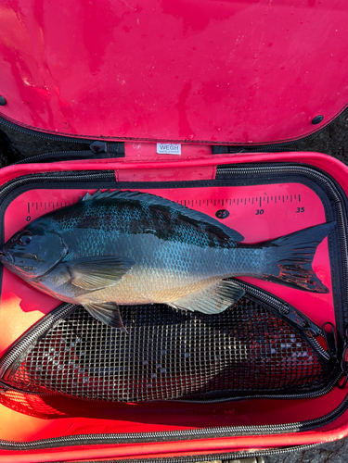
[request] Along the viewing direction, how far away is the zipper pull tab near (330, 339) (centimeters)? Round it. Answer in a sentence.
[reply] Seen from the camera, the zipper pull tab near (330, 339) lies at a depth of 43 cm.
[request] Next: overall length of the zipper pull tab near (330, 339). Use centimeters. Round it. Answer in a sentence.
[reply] The real-world length of the zipper pull tab near (330, 339) comes to approximately 5 cm.
